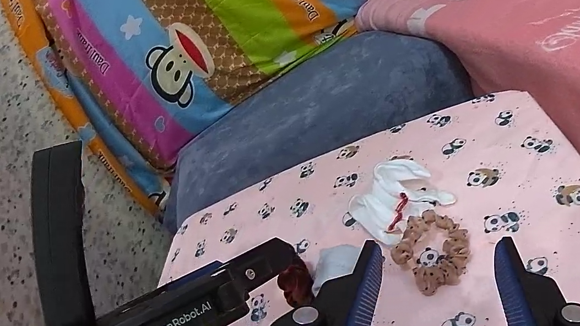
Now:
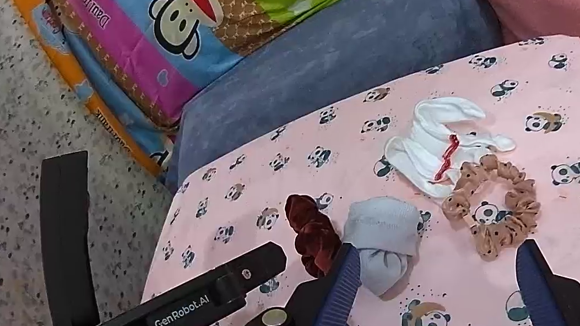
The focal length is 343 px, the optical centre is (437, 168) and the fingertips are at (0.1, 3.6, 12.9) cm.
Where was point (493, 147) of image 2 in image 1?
[437, 202]
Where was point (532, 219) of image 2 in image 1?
[463, 262]
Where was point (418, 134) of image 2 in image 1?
[377, 191]
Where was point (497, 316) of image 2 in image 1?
out of view
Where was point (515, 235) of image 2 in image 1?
[447, 276]
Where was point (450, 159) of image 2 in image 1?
[402, 213]
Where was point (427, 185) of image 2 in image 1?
[382, 234]
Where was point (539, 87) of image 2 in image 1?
[483, 145]
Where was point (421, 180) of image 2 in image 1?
[377, 230]
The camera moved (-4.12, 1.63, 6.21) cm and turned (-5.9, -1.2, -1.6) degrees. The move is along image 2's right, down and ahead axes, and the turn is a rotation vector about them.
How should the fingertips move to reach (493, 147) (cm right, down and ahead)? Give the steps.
Match in image 1: (437, 202)
Lens distortion: small
Corrected for the turn = (437, 202) rotated by (5.9, 1.2, 1.6) degrees = (444, 167)
Parallax in x = 444 - 493 = -49 px
Pixels from centre = 444 - 437 = 7 px
Depth = (focal length * move right - pixels from centre * move ahead) / parallax = (343 * (-4.12) - 7 * 6.21) / (-49) = (-1413.16 - 43.47) / (-49) = -1456.63 / (-49) = 29.7 cm
Right of the camera = (x - centre x) * depth / focal length = (493 - 437) * 29.7 / 343 = 4.8 cm
Down from the camera = (y - centre y) * depth / focal length = (147 - 168) * 29.7 / 343 = -1.8 cm
From the fingertips = (right, down, depth) - fingertips = (4.8, -1.8, 29.7) - (0.1, 3.6, 12.9) = (4.7, -5.4, 16.8) cm
Would the fingertips close on that exact spot? no
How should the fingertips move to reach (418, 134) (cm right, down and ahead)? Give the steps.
Match in image 1: (377, 191)
Lens distortion: small
Corrected for the turn = (377, 191) rotated by (5.9, 1.2, 1.6) degrees = (384, 154)
Parallax in x = 384 - 418 = -34 px
Pixels from centre = 384 - 437 = -53 px
Depth = (focal length * move right - pixels from centre * move ahead) / parallax = (343 * (-4.12) - (-53) * 6.21) / (-34) = (-1413.16 - (-329.13)) / (-34) = -1084.03 / (-34) = 31.9 cm
Right of the camera = (x - centre x) * depth / focal length = (418 - 437) * 31.9 / 343 = -1.8 cm
Down from the camera = (y - centre y) * depth / focal length = (134 - 168) * 31.9 / 343 = -3.2 cm
From the fingertips = (right, down, depth) - fingertips = (-1.8, -3.2, 31.9) - (0.1, 3.6, 12.9) = (-1.9, -6.8, 19.0) cm
Would the fingertips close on that exact spot? no
